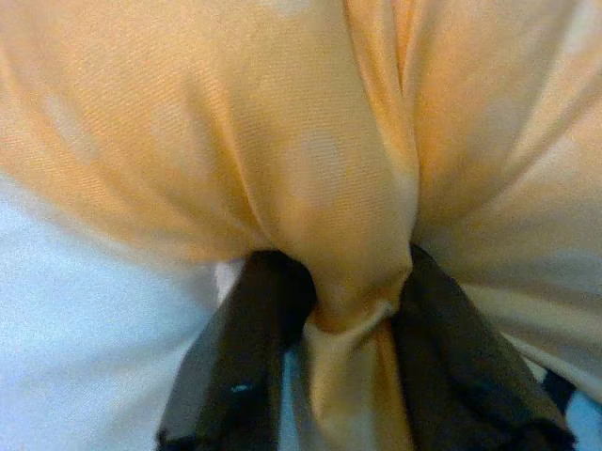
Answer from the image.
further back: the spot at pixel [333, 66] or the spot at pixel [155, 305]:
the spot at pixel [155, 305]
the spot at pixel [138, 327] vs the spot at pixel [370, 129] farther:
the spot at pixel [138, 327]
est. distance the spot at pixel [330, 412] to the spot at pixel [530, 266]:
5.1cm
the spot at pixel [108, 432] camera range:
8.7cm
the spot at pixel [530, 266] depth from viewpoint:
8.1cm
